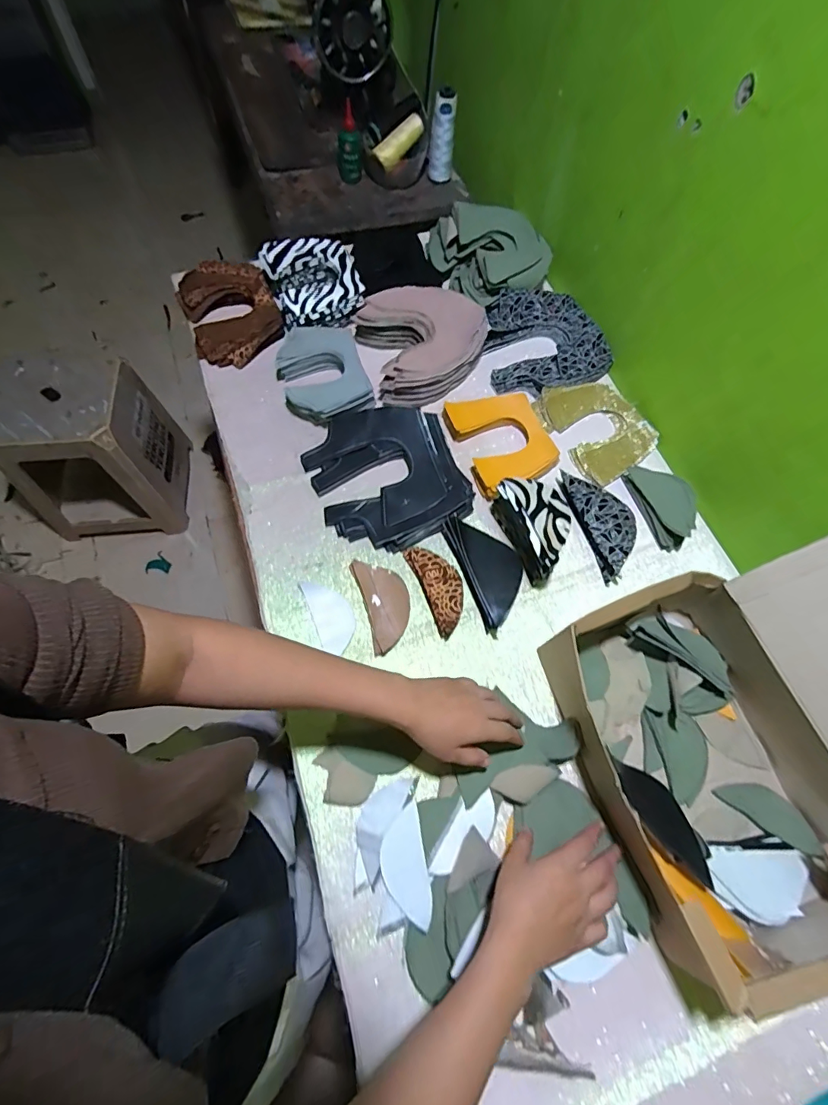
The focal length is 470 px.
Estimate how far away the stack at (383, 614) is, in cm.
57.5
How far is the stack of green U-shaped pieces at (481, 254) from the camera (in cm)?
78.8
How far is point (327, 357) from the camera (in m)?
0.675
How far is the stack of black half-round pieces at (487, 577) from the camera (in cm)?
58.5
